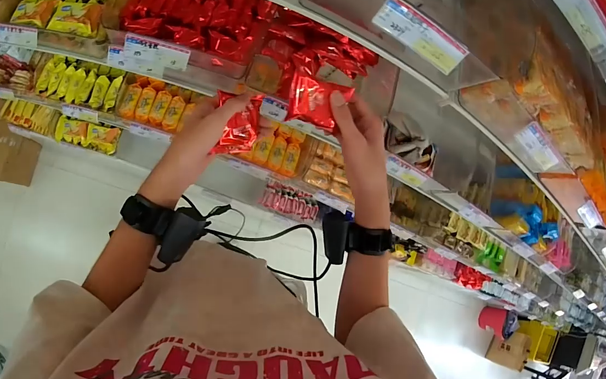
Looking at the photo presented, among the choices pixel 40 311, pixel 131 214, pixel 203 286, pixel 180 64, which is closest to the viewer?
pixel 40 311

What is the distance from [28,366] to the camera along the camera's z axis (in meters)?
0.167

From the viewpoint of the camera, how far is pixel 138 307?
12.66 inches

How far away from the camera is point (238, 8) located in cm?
51.7

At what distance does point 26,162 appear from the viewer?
1072 millimetres

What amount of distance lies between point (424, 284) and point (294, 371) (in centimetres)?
167.2

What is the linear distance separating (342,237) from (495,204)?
64.0 cm

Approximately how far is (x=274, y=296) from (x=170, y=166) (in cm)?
20.0

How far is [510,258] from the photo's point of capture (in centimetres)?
118.7

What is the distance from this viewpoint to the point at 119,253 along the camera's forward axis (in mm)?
323

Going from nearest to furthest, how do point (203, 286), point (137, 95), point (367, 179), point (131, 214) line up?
point (131, 214) < point (203, 286) < point (367, 179) < point (137, 95)

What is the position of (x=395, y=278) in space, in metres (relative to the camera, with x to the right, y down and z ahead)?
(0.475, 0.431, 1.612)

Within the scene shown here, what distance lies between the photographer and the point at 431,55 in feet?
1.068

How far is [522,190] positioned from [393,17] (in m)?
0.715

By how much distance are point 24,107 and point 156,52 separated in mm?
805

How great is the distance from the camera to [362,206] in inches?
17.31

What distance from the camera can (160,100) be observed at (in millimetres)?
760

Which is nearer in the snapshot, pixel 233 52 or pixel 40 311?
pixel 40 311

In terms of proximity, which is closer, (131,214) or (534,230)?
(131,214)

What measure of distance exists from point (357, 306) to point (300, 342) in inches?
5.73

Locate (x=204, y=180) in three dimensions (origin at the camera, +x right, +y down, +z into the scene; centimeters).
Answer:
(-32.9, -3.5, 109.9)

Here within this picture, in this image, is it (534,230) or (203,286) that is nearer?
(203,286)

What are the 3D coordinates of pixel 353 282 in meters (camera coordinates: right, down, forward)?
(0.072, 0.128, 0.458)
